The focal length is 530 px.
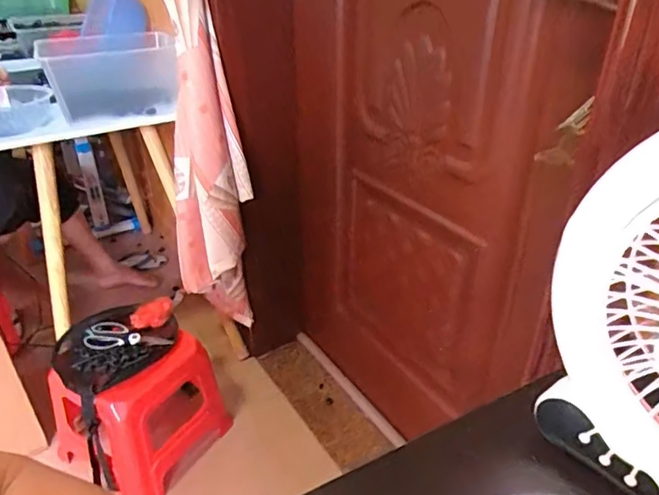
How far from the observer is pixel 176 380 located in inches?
44.90

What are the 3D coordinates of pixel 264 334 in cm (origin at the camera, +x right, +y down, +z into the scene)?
(-18.8, 24.8, 150.7)

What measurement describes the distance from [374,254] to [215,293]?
0.454m

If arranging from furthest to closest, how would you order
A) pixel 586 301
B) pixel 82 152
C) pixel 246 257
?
pixel 82 152 > pixel 246 257 > pixel 586 301

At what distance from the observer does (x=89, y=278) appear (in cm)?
202.7

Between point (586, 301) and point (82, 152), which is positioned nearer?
point (586, 301)

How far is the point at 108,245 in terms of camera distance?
233.8cm

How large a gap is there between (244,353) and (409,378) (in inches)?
19.16

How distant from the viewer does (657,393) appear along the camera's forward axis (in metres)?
0.322

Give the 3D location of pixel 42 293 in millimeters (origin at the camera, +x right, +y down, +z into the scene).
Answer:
(-928, 150, 1699)

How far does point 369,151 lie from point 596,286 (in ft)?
2.499

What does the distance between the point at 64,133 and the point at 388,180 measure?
27.55 inches

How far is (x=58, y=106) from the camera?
1336 mm

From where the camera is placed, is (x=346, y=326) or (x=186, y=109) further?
(x=346, y=326)

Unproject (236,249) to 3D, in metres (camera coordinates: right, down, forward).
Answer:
(-0.227, 0.006, 1.281)

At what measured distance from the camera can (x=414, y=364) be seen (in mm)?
1404

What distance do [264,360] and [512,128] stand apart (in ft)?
3.456

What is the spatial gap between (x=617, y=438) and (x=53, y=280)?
1319mm

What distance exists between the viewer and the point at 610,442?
0.342 metres

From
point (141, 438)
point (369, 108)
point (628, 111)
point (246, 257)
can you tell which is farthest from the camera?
point (246, 257)

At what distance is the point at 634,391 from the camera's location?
336mm

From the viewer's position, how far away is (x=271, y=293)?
1.420 metres
